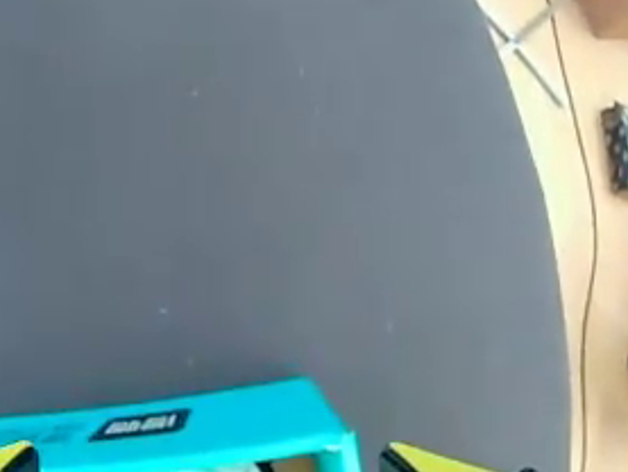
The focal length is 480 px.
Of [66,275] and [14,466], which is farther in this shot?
[66,275]

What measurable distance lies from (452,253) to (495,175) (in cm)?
7.9

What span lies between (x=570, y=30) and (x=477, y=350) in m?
1.456

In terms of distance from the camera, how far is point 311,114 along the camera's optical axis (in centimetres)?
36.4

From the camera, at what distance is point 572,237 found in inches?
48.80

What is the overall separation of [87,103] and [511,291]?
37.3cm

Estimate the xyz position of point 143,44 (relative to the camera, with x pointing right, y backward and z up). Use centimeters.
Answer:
(-13.1, -35.1, 15.9)

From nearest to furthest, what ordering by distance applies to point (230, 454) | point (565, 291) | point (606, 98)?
point (230, 454)
point (565, 291)
point (606, 98)

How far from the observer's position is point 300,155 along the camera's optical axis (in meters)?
0.358

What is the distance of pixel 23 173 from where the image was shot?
32.3cm

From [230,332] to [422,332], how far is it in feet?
0.479

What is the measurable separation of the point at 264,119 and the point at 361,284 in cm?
14.4

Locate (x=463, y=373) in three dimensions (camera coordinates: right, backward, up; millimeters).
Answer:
(122, -359, -105)

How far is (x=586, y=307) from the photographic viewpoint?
1223 mm

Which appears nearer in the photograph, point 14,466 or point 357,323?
point 14,466

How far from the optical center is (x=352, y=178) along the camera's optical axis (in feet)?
1.189

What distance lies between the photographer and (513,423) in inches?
14.28

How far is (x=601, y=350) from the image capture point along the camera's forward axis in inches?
47.99

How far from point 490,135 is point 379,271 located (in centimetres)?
15.6

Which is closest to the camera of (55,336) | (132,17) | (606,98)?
(55,336)

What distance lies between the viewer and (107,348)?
1.046ft

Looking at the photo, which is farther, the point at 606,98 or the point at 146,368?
the point at 606,98

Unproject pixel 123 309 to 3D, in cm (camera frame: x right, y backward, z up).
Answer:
(-13.7, -32.4, -5.3)
